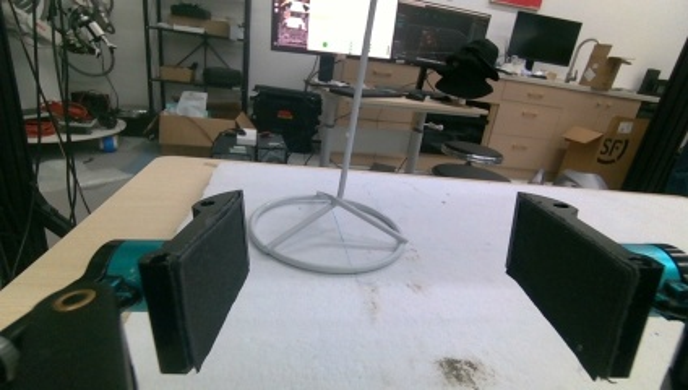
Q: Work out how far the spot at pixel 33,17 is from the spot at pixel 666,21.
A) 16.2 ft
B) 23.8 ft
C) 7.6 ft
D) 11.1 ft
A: A
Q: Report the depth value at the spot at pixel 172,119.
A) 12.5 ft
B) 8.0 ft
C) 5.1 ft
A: B
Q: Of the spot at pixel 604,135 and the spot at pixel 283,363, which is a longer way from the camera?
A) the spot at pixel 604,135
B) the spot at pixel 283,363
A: A
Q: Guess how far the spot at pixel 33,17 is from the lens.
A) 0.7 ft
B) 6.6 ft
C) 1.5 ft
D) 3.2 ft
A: B
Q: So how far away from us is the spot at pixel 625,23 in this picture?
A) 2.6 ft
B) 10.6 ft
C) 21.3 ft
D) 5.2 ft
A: B
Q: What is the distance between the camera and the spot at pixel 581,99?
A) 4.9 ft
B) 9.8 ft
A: B
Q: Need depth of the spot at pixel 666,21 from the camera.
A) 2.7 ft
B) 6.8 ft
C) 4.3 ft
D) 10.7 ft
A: D
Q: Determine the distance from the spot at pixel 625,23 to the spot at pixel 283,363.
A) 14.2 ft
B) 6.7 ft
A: A
